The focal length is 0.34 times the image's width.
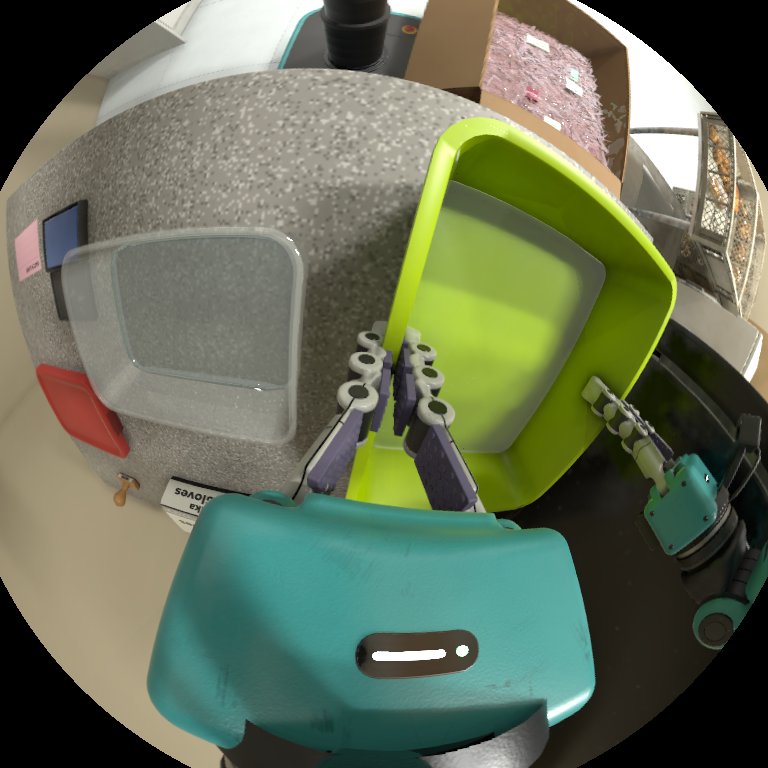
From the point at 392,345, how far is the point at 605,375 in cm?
22.1

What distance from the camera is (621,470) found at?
23.9 centimetres

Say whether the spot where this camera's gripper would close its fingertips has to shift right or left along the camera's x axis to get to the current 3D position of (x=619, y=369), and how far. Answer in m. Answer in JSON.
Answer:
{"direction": "right", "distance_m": 0.216}

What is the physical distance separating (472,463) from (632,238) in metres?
0.287

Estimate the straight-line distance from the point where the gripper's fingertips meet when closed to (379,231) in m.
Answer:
0.100

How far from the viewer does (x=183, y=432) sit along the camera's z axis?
0.276m

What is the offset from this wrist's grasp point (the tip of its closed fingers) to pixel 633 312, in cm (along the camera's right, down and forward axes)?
(22.5, -4.8, 0.4)

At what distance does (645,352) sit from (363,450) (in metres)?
0.257

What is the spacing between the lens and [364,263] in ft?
0.610

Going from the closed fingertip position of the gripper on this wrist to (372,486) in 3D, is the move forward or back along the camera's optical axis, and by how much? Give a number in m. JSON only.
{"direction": "forward", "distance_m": 0.102}

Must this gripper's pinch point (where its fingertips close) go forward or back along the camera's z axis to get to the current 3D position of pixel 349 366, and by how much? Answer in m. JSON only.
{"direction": "back", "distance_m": 0.037}

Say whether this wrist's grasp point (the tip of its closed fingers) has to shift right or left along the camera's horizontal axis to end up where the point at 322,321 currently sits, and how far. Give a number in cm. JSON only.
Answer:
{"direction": "left", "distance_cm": 5.8}

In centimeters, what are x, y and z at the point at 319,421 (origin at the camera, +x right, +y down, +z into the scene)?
(-7.1, 4.2, 27.9)

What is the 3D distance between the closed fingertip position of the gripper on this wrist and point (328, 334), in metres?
0.092

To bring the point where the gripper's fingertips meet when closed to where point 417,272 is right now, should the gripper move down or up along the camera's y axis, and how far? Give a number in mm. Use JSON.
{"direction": "up", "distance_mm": 30}

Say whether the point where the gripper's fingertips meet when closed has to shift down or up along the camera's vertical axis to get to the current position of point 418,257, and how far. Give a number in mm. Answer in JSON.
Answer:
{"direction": "up", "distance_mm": 36}

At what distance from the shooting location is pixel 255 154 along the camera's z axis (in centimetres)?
12.1

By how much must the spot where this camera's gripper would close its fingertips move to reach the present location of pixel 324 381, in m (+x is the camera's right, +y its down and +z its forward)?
(-0.063, 0.015, 0.100)

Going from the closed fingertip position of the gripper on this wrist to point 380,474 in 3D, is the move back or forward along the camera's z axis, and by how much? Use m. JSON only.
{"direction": "forward", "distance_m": 0.115}

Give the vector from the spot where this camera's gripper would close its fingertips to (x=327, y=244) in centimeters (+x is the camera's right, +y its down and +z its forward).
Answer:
(-4.8, -8.8, 2.5)
